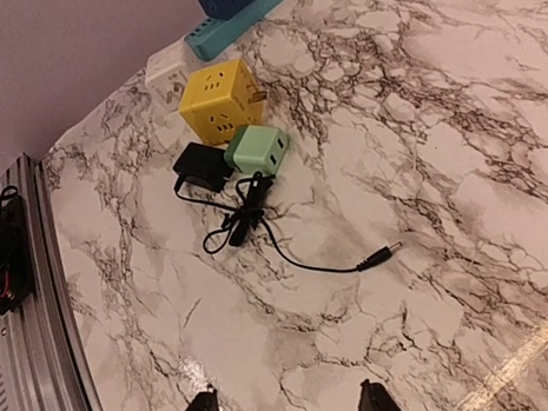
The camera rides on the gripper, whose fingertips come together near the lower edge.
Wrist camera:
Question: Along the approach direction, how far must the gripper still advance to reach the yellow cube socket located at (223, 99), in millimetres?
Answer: Around 299 millimetres

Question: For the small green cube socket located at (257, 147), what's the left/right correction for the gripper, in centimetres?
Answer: Left 1.7 centimetres

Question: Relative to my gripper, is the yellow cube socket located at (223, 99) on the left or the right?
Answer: Left

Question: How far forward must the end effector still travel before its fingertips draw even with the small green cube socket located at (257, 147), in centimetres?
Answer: Around 27.4 centimetres

